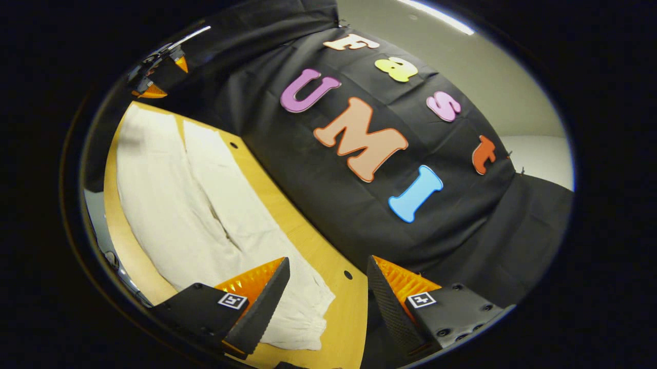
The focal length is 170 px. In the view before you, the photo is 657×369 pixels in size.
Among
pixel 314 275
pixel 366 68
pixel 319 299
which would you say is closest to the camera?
pixel 319 299

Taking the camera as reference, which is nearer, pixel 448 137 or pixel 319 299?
pixel 319 299

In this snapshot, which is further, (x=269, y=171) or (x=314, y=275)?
(x=269, y=171)

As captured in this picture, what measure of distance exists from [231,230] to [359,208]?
0.564 meters

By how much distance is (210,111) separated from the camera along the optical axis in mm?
838

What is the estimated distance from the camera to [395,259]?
0.746 metres

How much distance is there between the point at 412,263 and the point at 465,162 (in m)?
0.690

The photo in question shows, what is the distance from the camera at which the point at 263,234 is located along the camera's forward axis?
0.423 metres

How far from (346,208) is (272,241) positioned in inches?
16.39

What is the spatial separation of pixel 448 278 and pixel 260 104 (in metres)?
1.522

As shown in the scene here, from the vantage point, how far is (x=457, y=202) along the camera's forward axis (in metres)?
0.684

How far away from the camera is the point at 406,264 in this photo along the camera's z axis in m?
0.745

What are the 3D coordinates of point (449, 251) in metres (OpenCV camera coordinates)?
(0.687, 0.409, 0.698)

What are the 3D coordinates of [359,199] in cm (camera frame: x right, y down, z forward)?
(13.9, 5.7, 74.7)

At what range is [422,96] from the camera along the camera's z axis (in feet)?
2.011

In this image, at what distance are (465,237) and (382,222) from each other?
1.882 ft

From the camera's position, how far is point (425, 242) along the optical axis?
0.706 meters

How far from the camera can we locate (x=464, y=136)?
2.073 ft

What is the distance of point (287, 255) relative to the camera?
1.429ft

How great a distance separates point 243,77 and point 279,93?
1.307 feet

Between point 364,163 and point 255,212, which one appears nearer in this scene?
point 255,212

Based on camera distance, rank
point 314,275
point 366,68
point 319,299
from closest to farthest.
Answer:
point 319,299 → point 314,275 → point 366,68

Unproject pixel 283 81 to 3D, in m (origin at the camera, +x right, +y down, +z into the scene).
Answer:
(-0.258, -0.685, 0.722)
